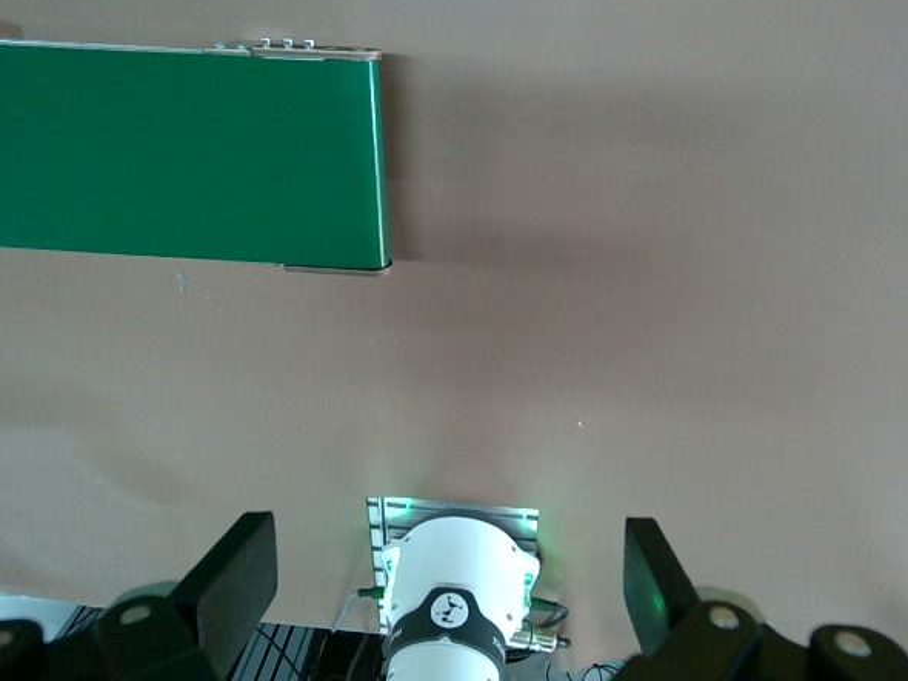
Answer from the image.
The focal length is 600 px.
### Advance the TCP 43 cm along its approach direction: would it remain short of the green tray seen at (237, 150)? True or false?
false

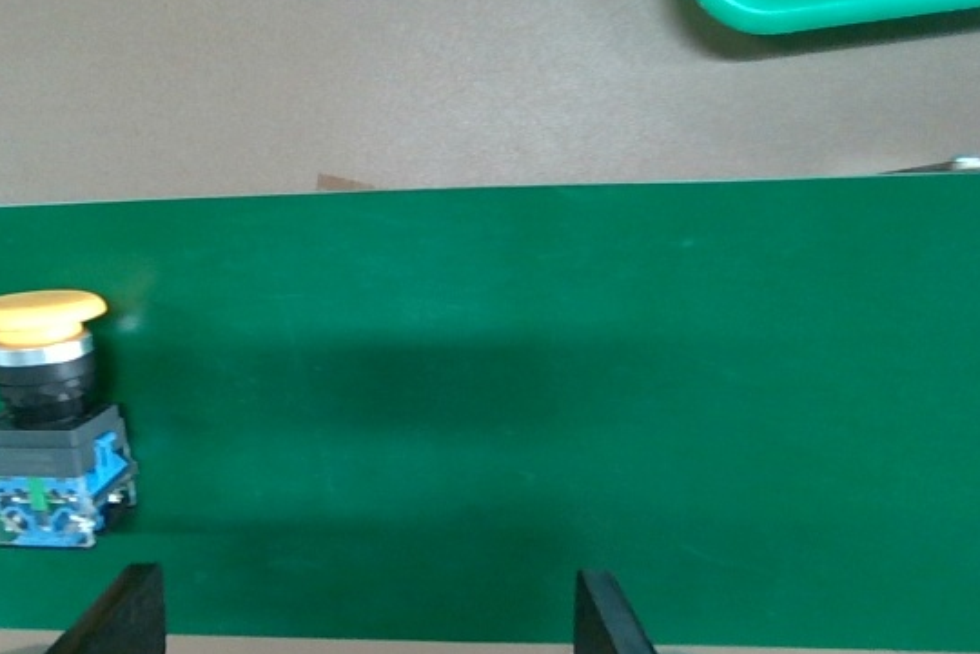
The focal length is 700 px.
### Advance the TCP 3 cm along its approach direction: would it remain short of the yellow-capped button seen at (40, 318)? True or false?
true

